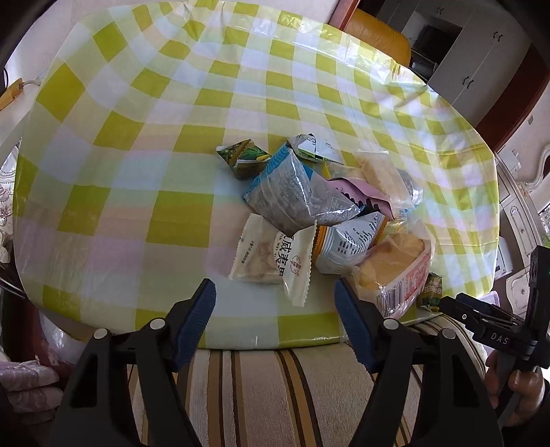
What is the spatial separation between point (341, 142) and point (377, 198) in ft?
0.603

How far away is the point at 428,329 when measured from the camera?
18.0 centimetres

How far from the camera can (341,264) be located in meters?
0.160

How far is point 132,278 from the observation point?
138mm

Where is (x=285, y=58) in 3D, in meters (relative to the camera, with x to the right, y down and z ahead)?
(0.022, -0.381, 0.362)

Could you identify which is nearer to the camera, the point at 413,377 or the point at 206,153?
the point at 413,377

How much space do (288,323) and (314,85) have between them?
44.8 centimetres

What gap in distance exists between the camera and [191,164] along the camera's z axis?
20.6 centimetres

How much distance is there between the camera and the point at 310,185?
0.162 m

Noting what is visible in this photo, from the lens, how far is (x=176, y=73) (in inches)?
10.05

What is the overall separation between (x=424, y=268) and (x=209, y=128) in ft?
0.943

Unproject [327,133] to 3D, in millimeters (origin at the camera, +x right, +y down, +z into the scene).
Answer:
(83, -153, 309)

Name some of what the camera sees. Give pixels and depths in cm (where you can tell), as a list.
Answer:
- blue-edged grey packet (296, 196): 15.5 cm
- white packet (272, 261): 16.9 cm
- orange chair (378, 34)
- green-checked table (138, 155): 19.2 cm

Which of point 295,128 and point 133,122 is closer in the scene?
point 133,122

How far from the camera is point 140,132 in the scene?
0.677 feet

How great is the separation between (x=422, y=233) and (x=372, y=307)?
21.3cm

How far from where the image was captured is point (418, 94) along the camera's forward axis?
1.401 feet

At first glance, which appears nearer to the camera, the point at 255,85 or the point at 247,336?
the point at 247,336
